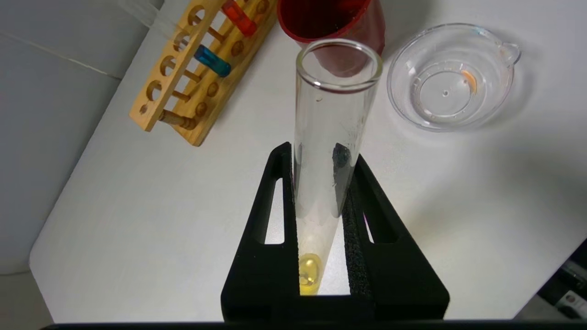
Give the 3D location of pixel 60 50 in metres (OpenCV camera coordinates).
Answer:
(-0.326, -0.160, 0.416)

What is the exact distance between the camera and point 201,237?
37.4 centimetres

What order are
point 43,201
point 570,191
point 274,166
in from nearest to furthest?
1. point 274,166
2. point 570,191
3. point 43,201

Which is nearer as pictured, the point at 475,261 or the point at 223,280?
the point at 475,261

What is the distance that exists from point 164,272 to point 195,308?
0.069 m

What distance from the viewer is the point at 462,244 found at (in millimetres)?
247

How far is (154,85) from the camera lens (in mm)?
322

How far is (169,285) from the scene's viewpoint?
388 millimetres

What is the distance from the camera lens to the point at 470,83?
0.260m

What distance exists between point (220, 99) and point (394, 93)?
0.207 m

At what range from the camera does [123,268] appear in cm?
43.4

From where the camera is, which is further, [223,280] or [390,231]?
[223,280]

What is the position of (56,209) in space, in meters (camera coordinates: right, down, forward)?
(-0.429, 0.085, 0.536)

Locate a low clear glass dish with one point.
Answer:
(401, 107)

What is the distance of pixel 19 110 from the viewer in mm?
421

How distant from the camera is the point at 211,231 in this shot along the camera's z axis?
369 millimetres

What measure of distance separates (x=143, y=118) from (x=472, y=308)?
0.355 m

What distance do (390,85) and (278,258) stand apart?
0.848 ft
